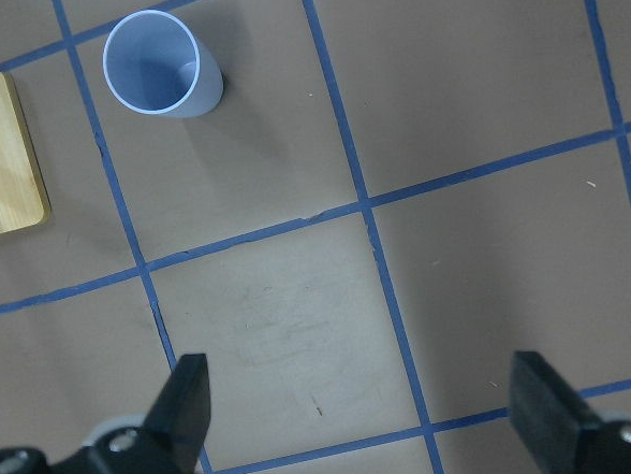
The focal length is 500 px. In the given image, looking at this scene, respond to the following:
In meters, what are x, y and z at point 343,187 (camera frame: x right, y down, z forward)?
(0.028, -0.048, 0.489)

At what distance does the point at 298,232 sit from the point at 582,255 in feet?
0.887

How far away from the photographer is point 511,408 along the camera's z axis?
0.465 ft

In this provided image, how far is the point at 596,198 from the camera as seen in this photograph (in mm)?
462

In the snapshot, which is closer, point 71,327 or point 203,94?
point 203,94

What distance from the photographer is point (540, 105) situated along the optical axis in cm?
45.8

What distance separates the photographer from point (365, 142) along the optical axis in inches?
18.94

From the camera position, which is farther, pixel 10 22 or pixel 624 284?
pixel 10 22

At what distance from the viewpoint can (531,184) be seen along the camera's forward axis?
1.533 ft

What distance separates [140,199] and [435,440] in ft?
1.272

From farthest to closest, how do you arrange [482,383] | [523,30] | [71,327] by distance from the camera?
[71,327] > [482,383] > [523,30]

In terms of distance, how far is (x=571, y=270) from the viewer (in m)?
0.472

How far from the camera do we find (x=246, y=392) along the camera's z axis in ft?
1.724

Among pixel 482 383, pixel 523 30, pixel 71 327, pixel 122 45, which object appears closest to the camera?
pixel 122 45

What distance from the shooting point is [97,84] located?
50.7 cm

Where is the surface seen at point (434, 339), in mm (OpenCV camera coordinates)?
(117, 101, 495)

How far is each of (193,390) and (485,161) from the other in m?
0.407

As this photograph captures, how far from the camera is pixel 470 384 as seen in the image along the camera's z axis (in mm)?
496

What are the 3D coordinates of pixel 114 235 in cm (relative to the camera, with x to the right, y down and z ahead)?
(-20.8, -0.1, 52.2)

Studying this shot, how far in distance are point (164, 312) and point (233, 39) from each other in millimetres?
283

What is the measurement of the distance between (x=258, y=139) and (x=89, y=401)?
0.338 m

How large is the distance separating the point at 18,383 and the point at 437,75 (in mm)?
546
